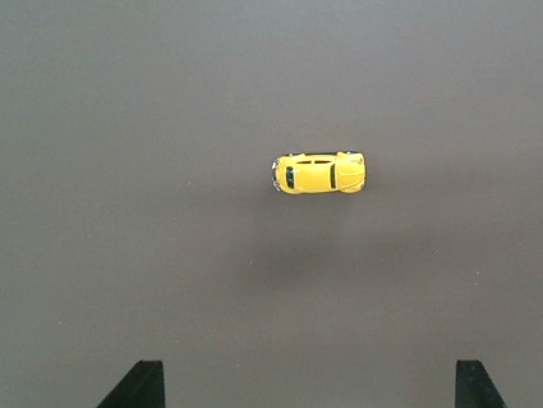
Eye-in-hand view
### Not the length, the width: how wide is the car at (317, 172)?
4.7 centimeters.

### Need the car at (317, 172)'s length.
10.8 centimeters.

